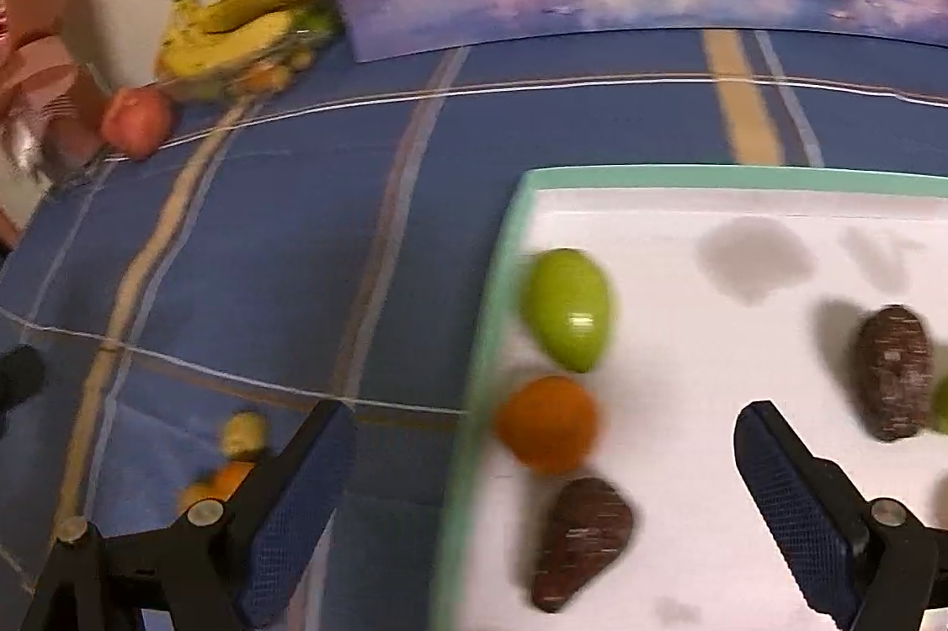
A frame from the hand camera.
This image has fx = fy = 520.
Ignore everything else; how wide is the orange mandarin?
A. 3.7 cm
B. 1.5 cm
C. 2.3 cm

A.

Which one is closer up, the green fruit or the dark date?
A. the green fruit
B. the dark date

B.

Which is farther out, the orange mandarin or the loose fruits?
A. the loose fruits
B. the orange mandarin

A.

